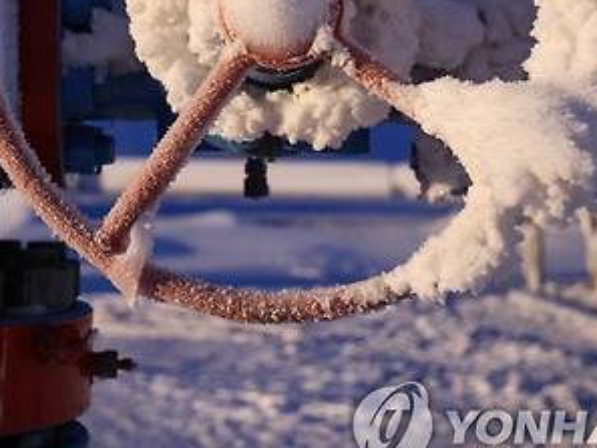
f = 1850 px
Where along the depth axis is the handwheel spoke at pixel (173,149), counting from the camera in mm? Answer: 1068 mm
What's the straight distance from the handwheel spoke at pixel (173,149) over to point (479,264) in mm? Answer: 187 mm
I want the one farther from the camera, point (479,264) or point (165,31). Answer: Point (165,31)
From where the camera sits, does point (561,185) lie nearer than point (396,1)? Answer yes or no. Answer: Yes
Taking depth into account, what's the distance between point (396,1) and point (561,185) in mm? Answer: 197 mm
